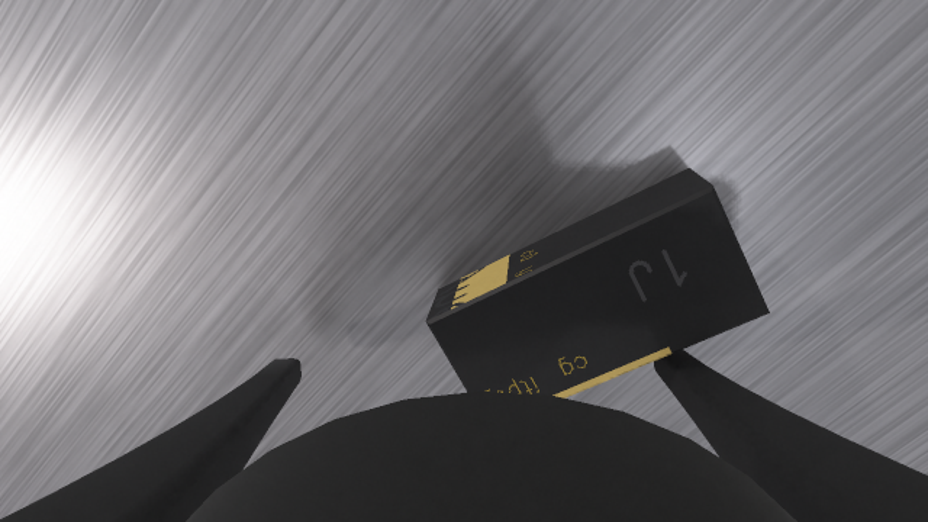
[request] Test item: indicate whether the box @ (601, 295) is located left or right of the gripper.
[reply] right
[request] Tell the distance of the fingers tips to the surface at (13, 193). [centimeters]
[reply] ~13.0 cm
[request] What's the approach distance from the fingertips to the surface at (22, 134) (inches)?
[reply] ~0.5 in
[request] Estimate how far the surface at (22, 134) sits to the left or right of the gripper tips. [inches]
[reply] left by 4.6 in
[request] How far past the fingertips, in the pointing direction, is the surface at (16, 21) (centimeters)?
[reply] ~0.8 cm
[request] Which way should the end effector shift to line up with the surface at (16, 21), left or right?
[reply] left
